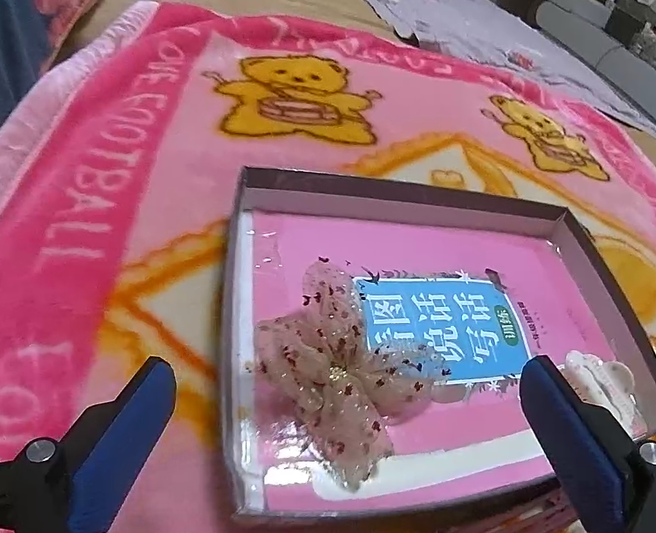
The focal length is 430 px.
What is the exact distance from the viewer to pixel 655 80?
1325mm

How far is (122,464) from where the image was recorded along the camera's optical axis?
80mm

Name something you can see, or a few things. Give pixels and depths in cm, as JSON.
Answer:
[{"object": "shallow grey cardboard box lid", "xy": [402, 197], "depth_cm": 33.0}]

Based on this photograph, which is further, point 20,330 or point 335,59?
point 335,59

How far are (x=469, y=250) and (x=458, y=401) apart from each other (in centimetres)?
14.2

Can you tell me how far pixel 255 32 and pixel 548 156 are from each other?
1.448 ft

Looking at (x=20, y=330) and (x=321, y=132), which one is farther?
(x=321, y=132)

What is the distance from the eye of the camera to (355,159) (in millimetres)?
390

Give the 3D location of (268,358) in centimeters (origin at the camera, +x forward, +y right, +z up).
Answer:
(19.2, -2.7, -4.2)

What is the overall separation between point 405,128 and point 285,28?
0.846ft

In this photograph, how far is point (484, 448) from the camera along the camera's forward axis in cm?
22.3

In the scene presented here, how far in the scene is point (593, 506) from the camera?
0.064 meters

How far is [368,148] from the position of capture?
0.406 meters

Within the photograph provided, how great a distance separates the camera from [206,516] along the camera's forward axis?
0.565 feet

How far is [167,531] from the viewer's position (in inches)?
6.36

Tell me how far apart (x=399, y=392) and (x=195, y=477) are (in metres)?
0.114

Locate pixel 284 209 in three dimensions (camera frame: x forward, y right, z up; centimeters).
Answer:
(31.8, -3.3, 4.3)

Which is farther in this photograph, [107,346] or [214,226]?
[214,226]
